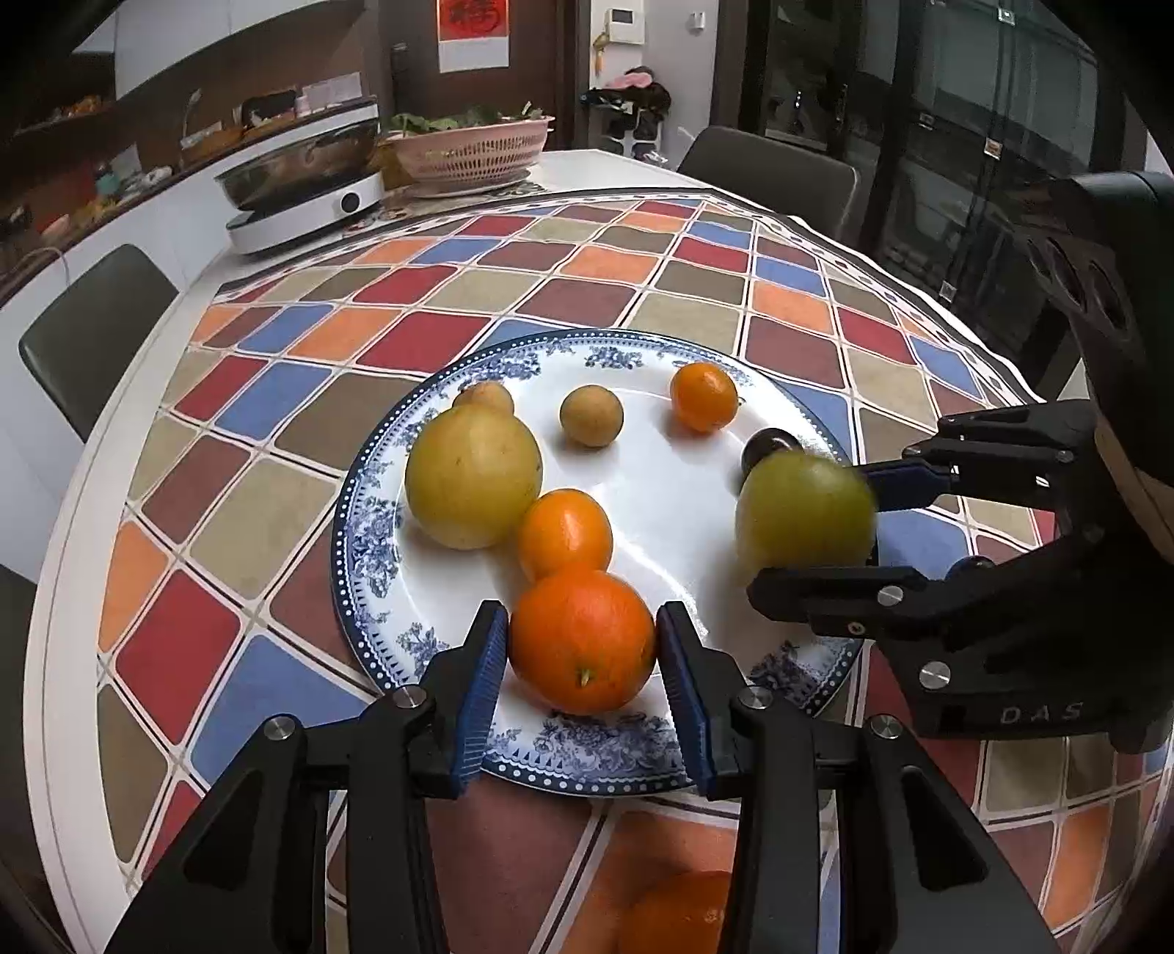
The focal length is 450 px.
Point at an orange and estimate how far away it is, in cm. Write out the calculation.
Pixel: (580, 627)
Edge pixels: (527, 590), (640, 689)
Apparent size = √((640 − 527)² + (689 − 590)²) = 150 px
Physical size ≈ 3.8 cm
Depth = focal length × physical size ÷ apparent size = 450 × 3.8 ÷ 150 = 11.4 cm
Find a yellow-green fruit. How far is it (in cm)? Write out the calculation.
Pixel: (475, 461)
Edge pixels: (428, 534), (513, 416)
Apparent size = √((513 − 428)² + (534 − 416)²) = 145 px
Physical size ≈ 4.8 cm
Depth = focal length × physical size ÷ apparent size = 450 × 4.8 ÷ 145 = 14.9 cm
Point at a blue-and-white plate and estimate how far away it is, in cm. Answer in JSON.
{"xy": [409, 597], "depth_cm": 14.4}
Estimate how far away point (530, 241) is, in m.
0.372
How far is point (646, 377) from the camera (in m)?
0.223
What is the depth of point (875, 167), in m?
0.898
